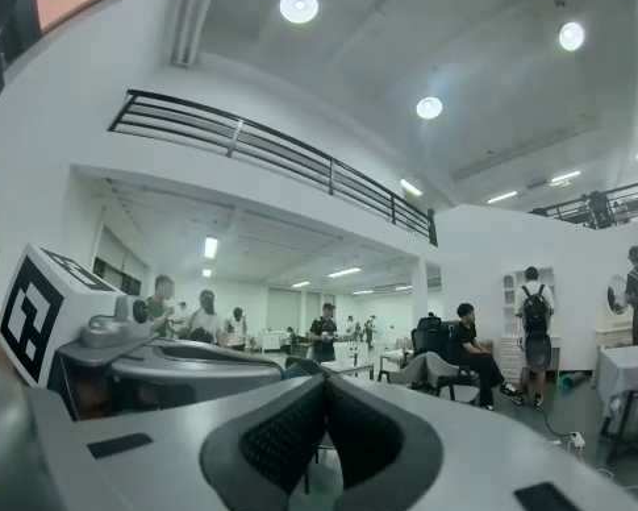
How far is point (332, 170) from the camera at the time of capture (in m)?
3.422

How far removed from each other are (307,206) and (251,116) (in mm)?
1985

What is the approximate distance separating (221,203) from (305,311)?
4.750 meters

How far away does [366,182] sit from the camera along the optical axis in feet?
13.781

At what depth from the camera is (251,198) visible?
2338 millimetres

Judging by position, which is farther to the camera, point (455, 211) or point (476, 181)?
point (476, 181)

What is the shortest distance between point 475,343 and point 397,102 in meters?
5.344

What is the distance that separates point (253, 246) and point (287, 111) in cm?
290.4

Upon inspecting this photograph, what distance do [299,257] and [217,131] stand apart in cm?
320.2

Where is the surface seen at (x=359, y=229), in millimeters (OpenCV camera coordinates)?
(664, -424, 3190)

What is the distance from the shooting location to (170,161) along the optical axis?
73.37 inches

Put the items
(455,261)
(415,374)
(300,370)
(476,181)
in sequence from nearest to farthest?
1. (300,370)
2. (415,374)
3. (455,261)
4. (476,181)

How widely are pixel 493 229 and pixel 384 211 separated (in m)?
2.548

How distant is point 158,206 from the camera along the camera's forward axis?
9.085 feet

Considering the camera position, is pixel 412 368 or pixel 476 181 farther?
pixel 476 181

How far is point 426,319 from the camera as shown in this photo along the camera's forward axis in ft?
8.234

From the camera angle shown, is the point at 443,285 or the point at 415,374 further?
the point at 443,285

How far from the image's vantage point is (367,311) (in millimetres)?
7197

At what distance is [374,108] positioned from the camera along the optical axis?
427.2 centimetres

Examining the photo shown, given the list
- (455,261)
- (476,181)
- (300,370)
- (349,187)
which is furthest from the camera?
(476,181)

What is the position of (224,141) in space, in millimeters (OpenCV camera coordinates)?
(-1336, -1629, 2494)

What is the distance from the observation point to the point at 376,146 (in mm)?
4757

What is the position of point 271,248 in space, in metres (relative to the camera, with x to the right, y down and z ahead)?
(-1.063, -0.169, 4.395)
